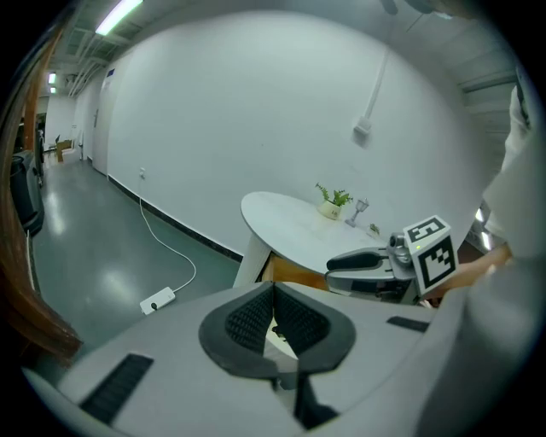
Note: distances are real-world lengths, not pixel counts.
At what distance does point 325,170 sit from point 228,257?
42.91 inches

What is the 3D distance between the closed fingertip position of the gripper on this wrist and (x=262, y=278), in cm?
37.9

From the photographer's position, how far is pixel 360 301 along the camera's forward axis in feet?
0.209

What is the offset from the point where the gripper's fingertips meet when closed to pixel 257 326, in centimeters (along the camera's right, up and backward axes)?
(-2.0, -2.7, 3.2)

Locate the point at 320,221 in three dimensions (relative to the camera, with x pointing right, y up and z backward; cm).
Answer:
(21.9, -1.9, -57.9)

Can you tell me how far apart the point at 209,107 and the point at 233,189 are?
656mm

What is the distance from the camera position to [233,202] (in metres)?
0.947

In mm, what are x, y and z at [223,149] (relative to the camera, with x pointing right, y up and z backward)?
(-346, 477, -813)

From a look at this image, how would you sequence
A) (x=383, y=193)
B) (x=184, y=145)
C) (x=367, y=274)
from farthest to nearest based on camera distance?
(x=184, y=145) → (x=383, y=193) → (x=367, y=274)

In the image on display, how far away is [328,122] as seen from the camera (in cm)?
64.4

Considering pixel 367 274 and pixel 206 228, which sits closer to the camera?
pixel 367 274

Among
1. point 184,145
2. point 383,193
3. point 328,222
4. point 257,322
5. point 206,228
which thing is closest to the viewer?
point 257,322

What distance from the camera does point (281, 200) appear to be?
25.01 inches

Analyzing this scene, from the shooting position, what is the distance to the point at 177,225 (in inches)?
45.13

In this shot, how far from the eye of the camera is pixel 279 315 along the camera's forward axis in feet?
0.310

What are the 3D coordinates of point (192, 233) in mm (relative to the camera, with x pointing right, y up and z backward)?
(-793, -157, -1141)

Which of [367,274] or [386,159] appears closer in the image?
[367,274]

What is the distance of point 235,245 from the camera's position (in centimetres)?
109.5

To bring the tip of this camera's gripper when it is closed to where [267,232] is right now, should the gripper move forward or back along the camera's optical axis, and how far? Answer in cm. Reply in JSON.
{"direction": "forward", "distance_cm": 21.6}

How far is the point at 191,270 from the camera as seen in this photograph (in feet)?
2.915

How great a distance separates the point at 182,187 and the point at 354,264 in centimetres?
126.7

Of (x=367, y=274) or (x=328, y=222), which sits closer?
(x=367, y=274)

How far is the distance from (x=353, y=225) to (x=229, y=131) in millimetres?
1042

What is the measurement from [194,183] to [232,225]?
1.554ft

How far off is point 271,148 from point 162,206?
125.3cm

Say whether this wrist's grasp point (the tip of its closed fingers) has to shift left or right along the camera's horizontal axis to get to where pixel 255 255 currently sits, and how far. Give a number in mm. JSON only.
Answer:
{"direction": "left", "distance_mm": 76}

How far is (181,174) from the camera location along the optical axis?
940 mm
